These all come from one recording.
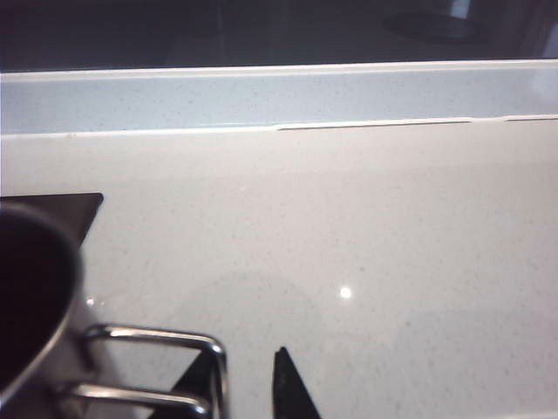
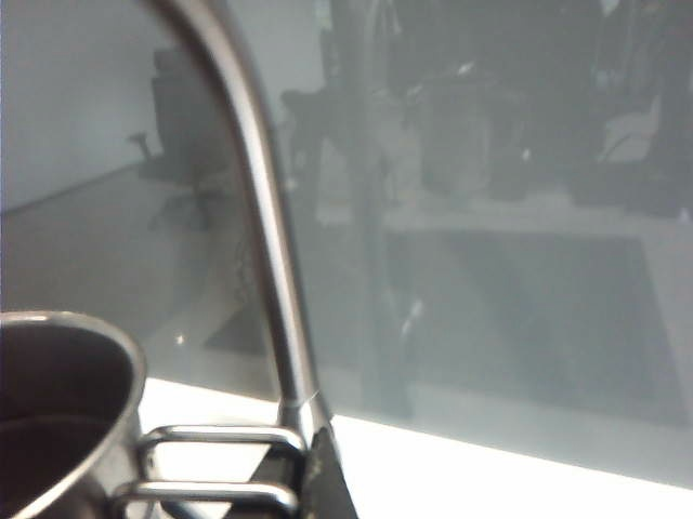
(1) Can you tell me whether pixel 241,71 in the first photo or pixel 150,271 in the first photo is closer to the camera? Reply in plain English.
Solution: Comparing how far pixel 241,71 in the first photo and pixel 150,271 in the first photo are from the camera, the nearer is pixel 150,271 in the first photo.
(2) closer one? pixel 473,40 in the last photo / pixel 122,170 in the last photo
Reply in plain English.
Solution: Measured from the camera, the closer of pixel 473,40 in the last photo and pixel 122,170 in the last photo is pixel 473,40 in the last photo.
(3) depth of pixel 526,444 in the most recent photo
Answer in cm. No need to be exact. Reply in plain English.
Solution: The estimated depth of pixel 526,444 in the most recent photo from the camera is 34cm.
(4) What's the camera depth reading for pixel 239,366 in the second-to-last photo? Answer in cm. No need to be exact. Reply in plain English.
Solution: The distance from the camera to pixel 239,366 in the second-to-last photo is 18cm.
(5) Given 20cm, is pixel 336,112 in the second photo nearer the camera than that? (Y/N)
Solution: N
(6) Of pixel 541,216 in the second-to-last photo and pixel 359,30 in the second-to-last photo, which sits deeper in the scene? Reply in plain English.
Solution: Measured from the camera, the farther of pixel 541,216 in the second-to-last photo and pixel 359,30 in the second-to-last photo is pixel 359,30 in the second-to-last photo.
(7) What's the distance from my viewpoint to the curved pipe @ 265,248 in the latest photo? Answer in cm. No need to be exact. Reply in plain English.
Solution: The z-distance from the camera to the curved pipe @ 265,248 in the latest photo is 24cm.
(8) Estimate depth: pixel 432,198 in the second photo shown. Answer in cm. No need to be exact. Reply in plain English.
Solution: Seen from the camera, pixel 432,198 in the second photo shown lies at a depth of 28cm.
